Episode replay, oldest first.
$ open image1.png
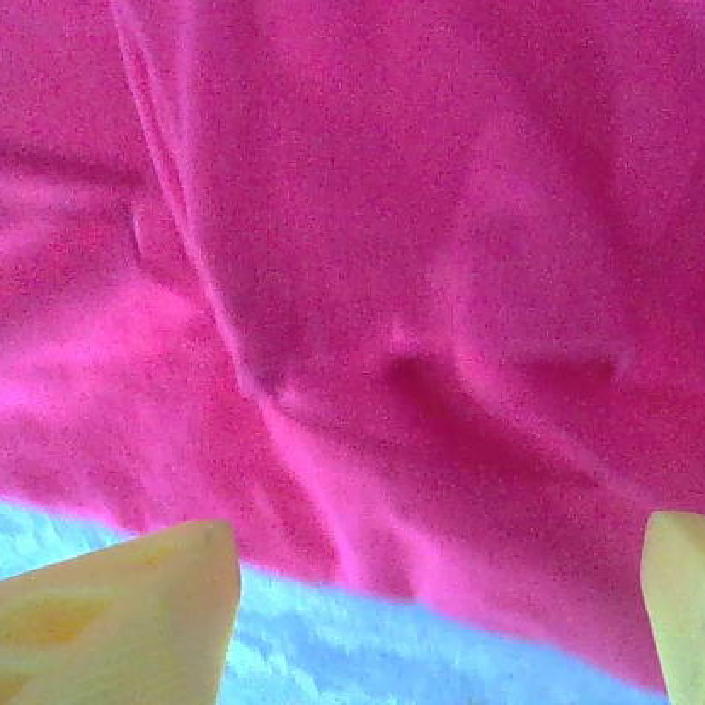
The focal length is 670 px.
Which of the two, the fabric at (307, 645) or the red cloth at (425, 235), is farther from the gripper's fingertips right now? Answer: fabric
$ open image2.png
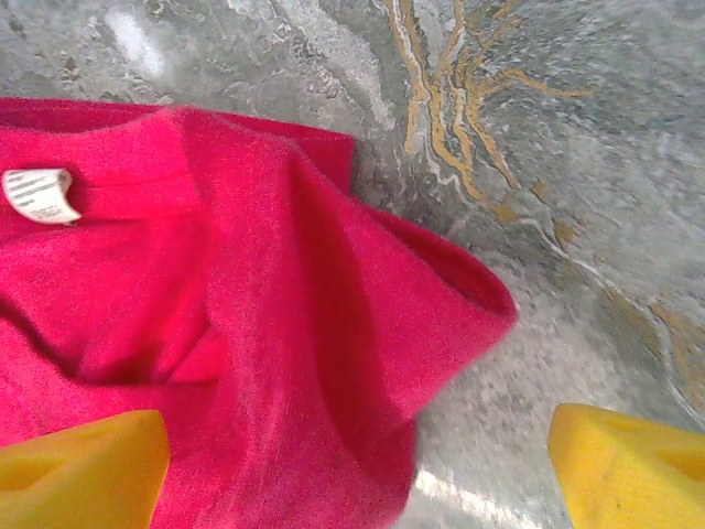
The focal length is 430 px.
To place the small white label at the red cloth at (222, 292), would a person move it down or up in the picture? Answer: down
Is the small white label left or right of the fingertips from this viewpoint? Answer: left
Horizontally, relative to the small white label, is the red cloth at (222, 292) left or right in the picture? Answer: right
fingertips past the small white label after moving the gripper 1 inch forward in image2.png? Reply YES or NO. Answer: NO
